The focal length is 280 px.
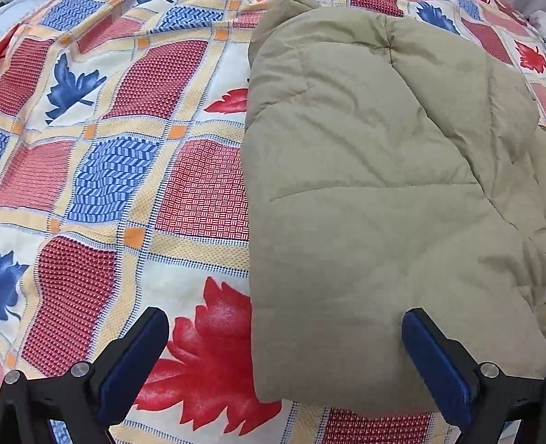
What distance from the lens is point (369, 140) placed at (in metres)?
0.15

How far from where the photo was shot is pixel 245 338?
201 mm

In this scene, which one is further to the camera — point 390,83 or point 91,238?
point 91,238

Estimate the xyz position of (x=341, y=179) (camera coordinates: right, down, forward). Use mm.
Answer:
(37, -23, 149)

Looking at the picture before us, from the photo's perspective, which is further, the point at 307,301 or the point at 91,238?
the point at 91,238

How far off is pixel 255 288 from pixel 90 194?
0.21 metres

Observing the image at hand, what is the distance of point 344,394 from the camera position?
12.4 centimetres

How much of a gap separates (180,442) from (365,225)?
0.21 m

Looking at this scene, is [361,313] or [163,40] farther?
[163,40]

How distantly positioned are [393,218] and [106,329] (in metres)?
0.23

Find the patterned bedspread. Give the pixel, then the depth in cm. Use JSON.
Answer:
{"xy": [98, 172], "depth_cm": 25.4}

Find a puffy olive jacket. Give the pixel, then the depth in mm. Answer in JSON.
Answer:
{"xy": [372, 190], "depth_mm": 144}

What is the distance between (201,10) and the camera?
13.95 inches

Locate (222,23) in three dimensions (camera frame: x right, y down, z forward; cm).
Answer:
(-7.2, -27.4, 31.8)

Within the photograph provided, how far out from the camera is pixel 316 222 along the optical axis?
146 mm

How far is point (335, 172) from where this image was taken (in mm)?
151

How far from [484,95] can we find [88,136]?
1.270 feet

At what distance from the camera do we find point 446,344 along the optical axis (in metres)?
0.08

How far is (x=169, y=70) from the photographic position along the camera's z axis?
313 mm
